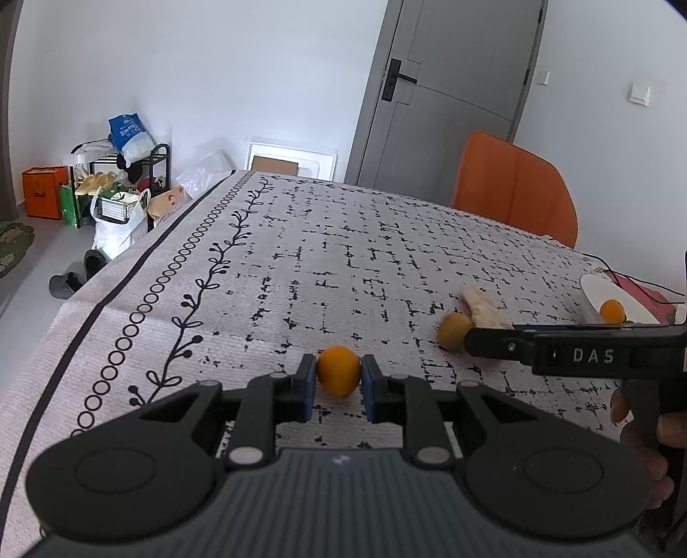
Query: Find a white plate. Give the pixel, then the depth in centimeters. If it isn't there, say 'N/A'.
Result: (595, 292), 30.5 cm
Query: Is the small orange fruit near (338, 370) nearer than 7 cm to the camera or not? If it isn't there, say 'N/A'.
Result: no
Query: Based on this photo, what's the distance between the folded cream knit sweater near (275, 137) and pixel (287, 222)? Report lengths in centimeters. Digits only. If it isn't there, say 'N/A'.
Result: N/A
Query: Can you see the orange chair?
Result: yes
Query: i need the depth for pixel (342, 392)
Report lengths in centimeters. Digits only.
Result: 13.2
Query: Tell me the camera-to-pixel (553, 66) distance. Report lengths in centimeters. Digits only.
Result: 101.9
